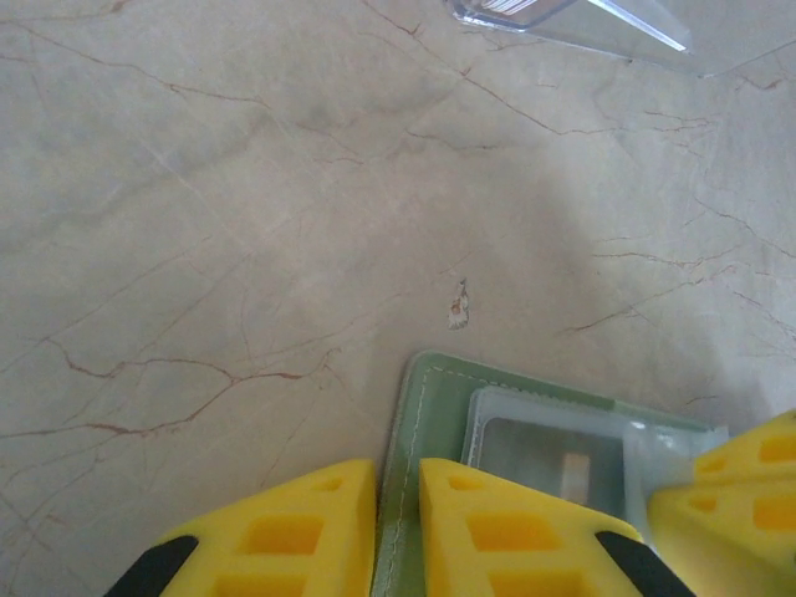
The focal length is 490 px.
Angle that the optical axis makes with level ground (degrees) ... 62
